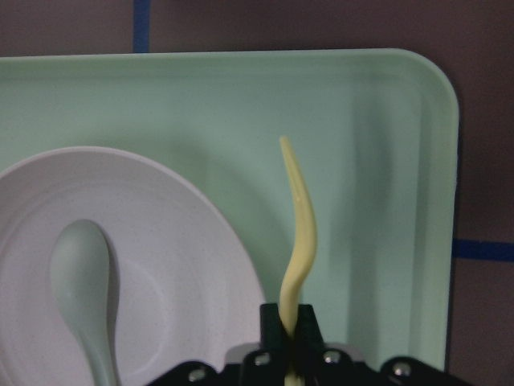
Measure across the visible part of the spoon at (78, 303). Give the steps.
Actual size ~ 3.0 cm
Endpoints: (57, 305), (107, 302)
Size in pixels = sqrt((107 - 57)**2 + (305 - 302)**2) = 50 px
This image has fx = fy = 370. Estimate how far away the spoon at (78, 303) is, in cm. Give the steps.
Depth = focal length * actual size / size in pixels = 370 * 3.0 / 50 = 22.2 cm
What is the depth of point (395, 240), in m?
0.202
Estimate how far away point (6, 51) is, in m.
0.234
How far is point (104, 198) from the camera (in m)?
0.218
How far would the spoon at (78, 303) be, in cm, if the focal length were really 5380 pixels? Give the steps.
Depth = focal length * actual size / size in pixels = 5380 * 3.0 / 50 = 322.8 cm
